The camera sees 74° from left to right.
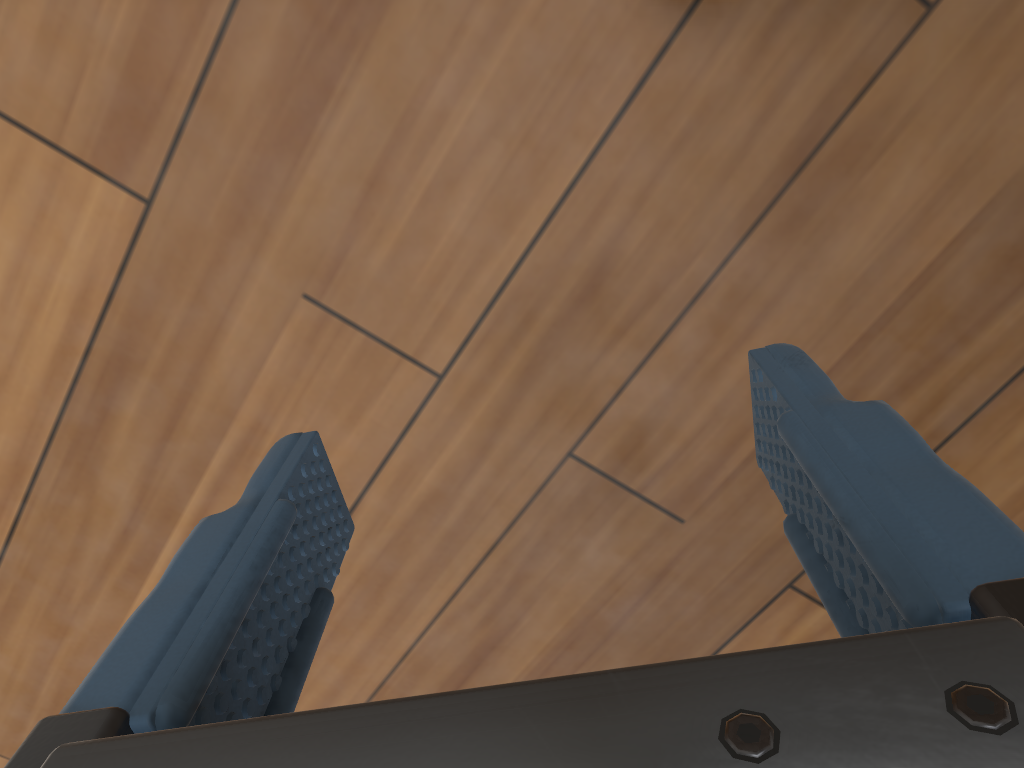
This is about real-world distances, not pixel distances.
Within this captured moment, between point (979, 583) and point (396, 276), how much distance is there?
53.5cm

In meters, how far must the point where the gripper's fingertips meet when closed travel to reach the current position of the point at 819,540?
0.061

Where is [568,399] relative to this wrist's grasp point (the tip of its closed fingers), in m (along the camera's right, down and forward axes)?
(0.046, 0.001, 0.467)

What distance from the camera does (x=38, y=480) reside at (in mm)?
672

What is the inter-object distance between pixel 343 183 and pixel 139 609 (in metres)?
0.487

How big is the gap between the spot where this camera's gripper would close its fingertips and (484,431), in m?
0.485

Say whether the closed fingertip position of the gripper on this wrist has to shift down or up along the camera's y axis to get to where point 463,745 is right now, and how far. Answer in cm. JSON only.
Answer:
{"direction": "down", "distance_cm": 1.8}

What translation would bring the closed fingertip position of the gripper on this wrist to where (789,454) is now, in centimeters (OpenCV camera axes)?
(4.4, -0.1, -3.1)

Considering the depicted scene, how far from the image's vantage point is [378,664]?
765 mm

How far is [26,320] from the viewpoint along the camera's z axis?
1.972 ft

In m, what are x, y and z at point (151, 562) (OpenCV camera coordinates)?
(-0.379, 0.188, 0.712)

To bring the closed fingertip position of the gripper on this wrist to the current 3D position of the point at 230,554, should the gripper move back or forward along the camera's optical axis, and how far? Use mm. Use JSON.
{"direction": "back", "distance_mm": 39}

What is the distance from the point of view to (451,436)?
63.9cm

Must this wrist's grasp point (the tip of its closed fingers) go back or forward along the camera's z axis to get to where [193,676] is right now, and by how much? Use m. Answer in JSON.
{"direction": "back", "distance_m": 0.061}

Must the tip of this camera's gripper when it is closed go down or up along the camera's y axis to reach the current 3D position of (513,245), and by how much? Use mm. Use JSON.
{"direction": "up", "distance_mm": 128}

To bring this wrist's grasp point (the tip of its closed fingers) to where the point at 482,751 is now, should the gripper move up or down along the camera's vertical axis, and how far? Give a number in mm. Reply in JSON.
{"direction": "down", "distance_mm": 18}

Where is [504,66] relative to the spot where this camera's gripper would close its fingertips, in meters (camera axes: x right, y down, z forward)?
(-0.011, -0.251, 0.353)

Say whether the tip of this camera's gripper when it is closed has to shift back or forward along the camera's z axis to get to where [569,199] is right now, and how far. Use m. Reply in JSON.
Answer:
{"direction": "forward", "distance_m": 0.392}

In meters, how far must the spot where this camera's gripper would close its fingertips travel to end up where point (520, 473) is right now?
0.507

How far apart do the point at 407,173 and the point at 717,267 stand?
26.5 centimetres
